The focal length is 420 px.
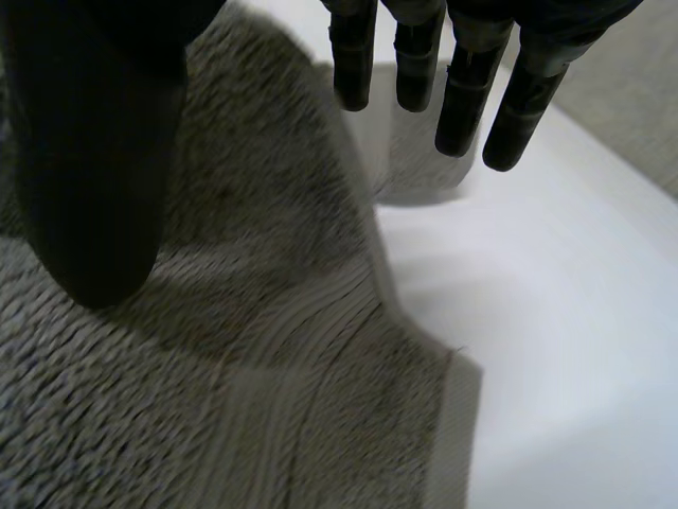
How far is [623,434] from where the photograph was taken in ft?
0.85

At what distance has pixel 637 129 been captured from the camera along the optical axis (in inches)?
21.60

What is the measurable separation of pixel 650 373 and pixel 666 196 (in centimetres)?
32.8

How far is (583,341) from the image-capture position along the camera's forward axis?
301 millimetres

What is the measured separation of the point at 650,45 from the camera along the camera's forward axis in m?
0.53

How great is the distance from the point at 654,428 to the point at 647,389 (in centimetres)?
2.9

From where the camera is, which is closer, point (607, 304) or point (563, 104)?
point (607, 304)

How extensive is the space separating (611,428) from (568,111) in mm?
516

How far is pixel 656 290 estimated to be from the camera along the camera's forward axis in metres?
0.36

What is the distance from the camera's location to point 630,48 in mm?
548

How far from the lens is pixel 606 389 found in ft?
0.91

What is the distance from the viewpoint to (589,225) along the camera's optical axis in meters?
0.40

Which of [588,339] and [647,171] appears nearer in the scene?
[588,339]

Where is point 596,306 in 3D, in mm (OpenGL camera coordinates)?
(207, -44, -327)

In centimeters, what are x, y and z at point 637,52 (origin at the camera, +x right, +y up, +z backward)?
(39.6, 26.0, -54.3)

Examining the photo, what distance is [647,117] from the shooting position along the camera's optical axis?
53.8 cm

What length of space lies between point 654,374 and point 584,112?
1.461 ft

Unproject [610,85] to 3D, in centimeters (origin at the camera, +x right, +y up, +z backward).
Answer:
(38.1, 22.9, -57.2)

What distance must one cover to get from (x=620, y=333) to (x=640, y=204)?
236 mm

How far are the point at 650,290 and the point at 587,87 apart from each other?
0.37 m
